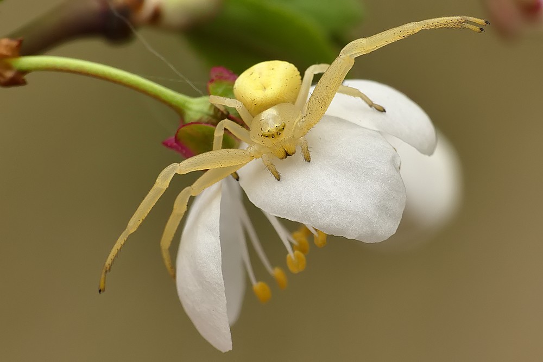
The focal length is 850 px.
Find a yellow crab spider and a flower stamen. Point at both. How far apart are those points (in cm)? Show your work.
Yellow crab spider: pixel (270, 122), depth ≈ 3.9 cm
Flower stamen: pixel (258, 246), depth ≈ 4.8 cm
Offset across the image ≈ 0.6 cm
Depth offset = 4.8 - 3.9 = 0.9 cm
Straight-line distance = √(offset across the image² + depth offset²) = √(0.6² + 0.9²) = 1.1 cm
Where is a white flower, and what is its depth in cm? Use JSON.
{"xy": [302, 197], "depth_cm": 3.7}
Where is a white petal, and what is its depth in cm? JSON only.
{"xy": [203, 270], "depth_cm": 3.9}
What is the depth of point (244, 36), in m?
0.052
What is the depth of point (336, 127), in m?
0.040
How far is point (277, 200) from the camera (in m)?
0.038
